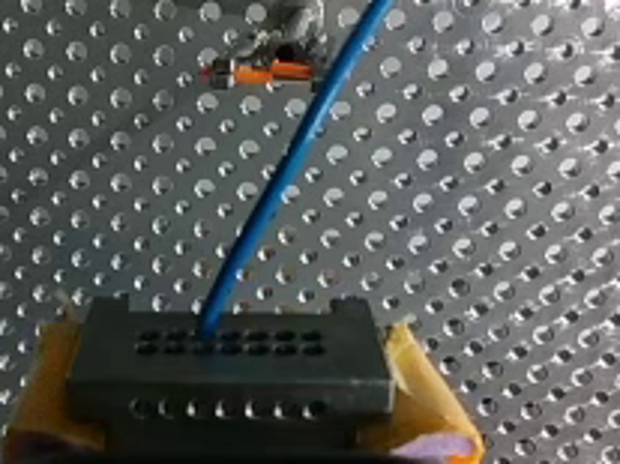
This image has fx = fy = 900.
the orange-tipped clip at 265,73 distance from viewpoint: 23.7 centimetres.
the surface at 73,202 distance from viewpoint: 42.0 centimetres.
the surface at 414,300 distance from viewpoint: 43.1 centimetres.
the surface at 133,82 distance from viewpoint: 40.0 centimetres.
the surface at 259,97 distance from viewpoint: 40.2 centimetres.
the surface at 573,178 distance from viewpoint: 41.0 centimetres.
